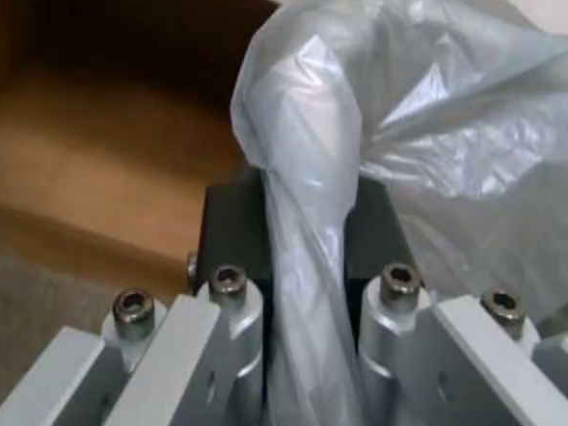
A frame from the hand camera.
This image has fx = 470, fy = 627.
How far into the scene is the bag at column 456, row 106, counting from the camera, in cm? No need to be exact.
14 cm.
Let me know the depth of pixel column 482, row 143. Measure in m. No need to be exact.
0.14 m.
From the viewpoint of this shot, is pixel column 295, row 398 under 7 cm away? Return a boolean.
False
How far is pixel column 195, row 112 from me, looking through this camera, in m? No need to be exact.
0.53 m.
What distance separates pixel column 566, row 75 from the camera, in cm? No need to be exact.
13 cm.
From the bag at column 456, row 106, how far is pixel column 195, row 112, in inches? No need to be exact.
17 in.
